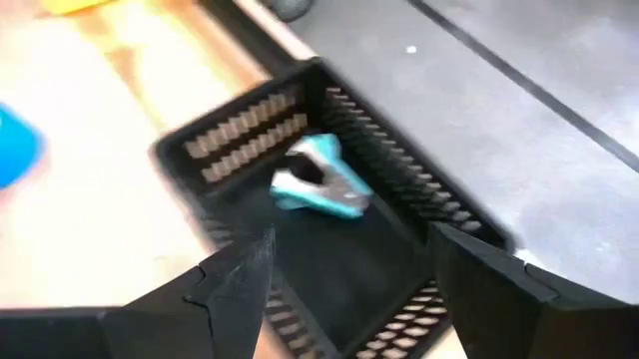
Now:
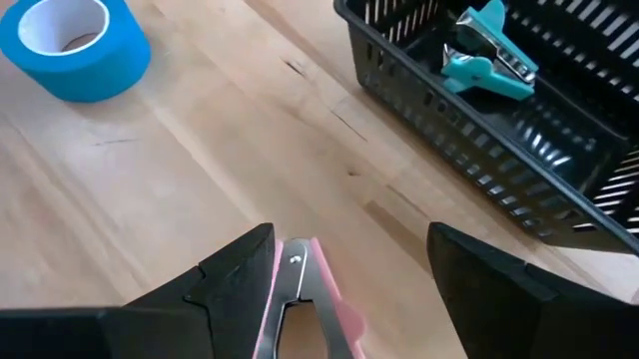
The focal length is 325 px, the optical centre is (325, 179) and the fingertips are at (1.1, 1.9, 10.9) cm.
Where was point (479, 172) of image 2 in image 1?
[285, 303]
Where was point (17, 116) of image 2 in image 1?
out of view
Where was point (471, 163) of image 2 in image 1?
[286, 287]
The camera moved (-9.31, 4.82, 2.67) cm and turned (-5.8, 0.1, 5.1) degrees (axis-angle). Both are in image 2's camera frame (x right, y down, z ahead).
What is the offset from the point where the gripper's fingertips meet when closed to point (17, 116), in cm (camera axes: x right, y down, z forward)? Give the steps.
Same point in image 1: out of view, so can't triangulate
Estimated depth ≈ 16.7 cm
Right of the camera ≈ -16.1 cm
Down from the camera ≈ -3.3 cm
Offset = (right, down, depth) − fingertips = (-16.1, -3.3, 16.7) − (1.1, 1.9, 10.9) = (-17.2, -5.2, 5.8) cm
Between the fingers? no
